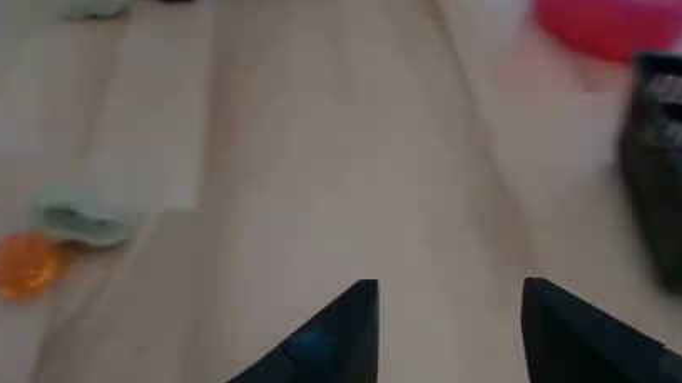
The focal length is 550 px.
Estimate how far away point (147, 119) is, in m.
0.254
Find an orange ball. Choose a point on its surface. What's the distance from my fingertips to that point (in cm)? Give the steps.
Where the fingertips would meet: at (449, 300), depth ≈ 10.9 cm
Orange ball: at (20, 270), depth ≈ 18.9 cm
Ahead = object depth - fingertip depth = 18.9 - 10.9 = 8.0 cm
Right of the fingertips ≈ -14.2 cm
Down from the fingertips ≈ 0.3 cm
Total distance = sqrt(ahead^2 + right^2 + down^2) = sqrt(8.0^2 + (-14.2)^2 + 0.3^2) = 16.3 cm
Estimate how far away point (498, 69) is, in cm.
31.9
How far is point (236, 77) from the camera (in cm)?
28.1
